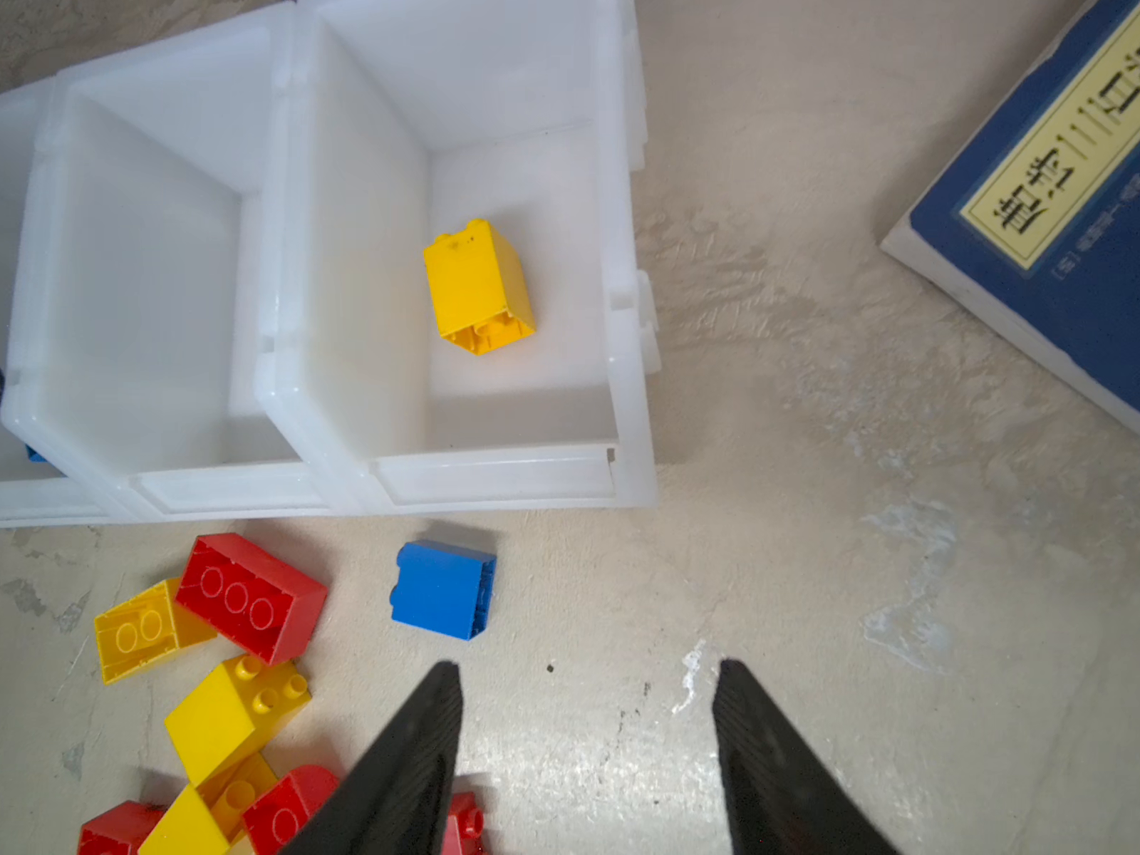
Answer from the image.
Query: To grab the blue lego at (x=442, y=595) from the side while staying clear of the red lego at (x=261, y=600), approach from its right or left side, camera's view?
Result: Right
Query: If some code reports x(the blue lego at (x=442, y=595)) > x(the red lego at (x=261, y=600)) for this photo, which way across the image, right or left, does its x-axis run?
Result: Right
